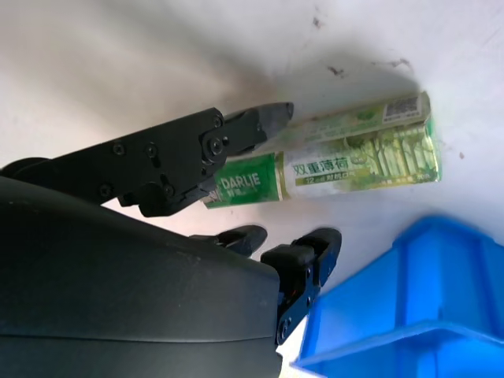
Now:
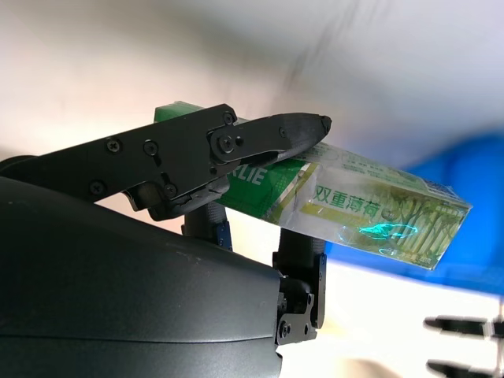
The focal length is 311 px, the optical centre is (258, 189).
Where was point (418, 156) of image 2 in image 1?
[379, 243]
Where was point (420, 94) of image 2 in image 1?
hidden
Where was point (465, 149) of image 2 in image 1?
[412, 235]
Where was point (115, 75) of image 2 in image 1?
hidden
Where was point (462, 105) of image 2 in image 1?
[400, 195]
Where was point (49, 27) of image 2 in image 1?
[112, 120]
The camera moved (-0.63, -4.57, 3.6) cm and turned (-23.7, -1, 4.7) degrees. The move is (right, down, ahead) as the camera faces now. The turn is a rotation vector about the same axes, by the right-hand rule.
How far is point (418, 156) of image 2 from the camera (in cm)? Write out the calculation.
In image 1: (379, 243)
Lens distortion: small
Corrected for the turn = (379, 243) rotated by (23.7, 1, -4.7) degrees = (387, 102)
Disparity in y = 102 - 156 = -54 px
Pixels from centre = 102 - 189 = -87 px
Depth = (focal length * move down - pixels from centre * move ahead) / disparity = (311 * (-4.57) - (-87) * 3.6) / (-54) = (-1421.27 - (-313.2)) / (-54) = -1108.07 / (-54) = 20.5 cm
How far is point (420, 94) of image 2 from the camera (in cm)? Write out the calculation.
In image 1: hidden, so can't triangulate
Estimated depth ~ 15.5 cm
